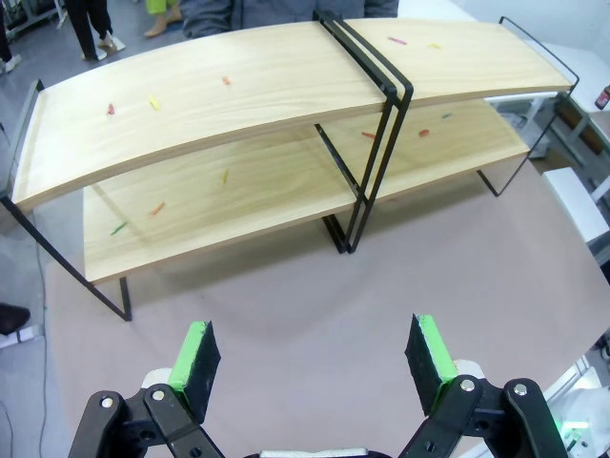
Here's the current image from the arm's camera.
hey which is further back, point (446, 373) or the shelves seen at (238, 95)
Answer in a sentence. Of point (446, 373) and the shelves seen at (238, 95), the one farther from the camera is the shelves seen at (238, 95).
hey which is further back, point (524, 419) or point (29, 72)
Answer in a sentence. Of point (524, 419) and point (29, 72), the one farther from the camera is point (29, 72).
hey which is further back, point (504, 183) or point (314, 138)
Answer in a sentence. Of point (504, 183) and point (314, 138), the one farther from the camera is point (504, 183).
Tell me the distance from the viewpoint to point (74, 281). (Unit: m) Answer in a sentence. The camera is separated from point (74, 281) by 0.565 meters.
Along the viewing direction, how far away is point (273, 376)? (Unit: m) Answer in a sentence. Point (273, 376) has a depth from the camera of 0.515 meters.
